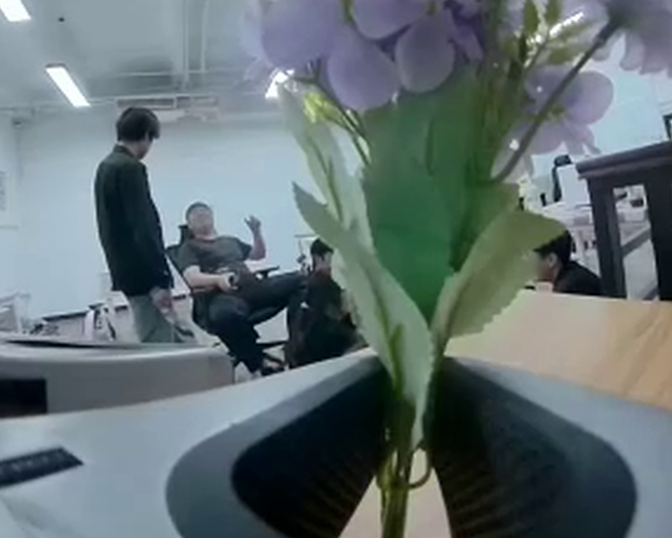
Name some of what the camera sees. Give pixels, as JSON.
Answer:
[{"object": "blooms", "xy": [464, 19]}]

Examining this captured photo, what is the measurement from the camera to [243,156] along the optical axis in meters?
5.751

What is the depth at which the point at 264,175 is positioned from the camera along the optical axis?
19.293 feet

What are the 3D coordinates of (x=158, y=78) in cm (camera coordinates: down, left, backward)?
(-261.3, 273.5, -465.2)

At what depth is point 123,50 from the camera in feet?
12.179

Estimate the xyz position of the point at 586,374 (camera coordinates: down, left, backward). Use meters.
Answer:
(0.143, -0.288, -0.369)

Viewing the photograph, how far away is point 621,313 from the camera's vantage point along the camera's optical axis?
475 millimetres

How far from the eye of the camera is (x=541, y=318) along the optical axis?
1.864 ft

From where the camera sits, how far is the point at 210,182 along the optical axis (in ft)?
18.517

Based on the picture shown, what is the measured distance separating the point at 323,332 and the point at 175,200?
4.822 metres

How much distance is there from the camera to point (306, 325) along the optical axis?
1621 millimetres

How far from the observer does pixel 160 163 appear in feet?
17.689

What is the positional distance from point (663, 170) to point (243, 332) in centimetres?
223.0
